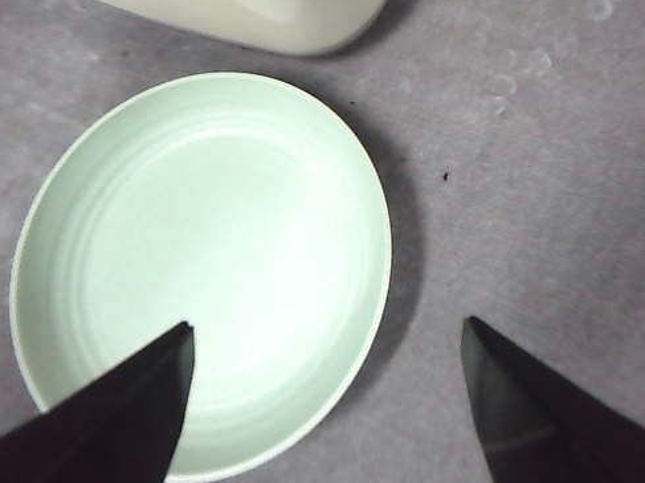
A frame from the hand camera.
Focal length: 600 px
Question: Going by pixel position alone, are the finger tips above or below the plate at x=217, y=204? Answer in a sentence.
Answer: The finger tips appear below the plate at x=217, y=204 in the frame.

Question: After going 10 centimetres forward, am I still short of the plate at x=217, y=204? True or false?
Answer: True

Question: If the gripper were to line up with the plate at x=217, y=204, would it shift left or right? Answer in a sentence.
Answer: Measured against the claw, the plate at x=217, y=204 lies left.

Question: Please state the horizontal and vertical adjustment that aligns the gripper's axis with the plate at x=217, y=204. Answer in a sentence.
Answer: Go 6.0 centimetres left and 5.0 centimetres down.

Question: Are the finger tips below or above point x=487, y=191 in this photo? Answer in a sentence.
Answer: In the photo, the finger tips are below point x=487, y=191.

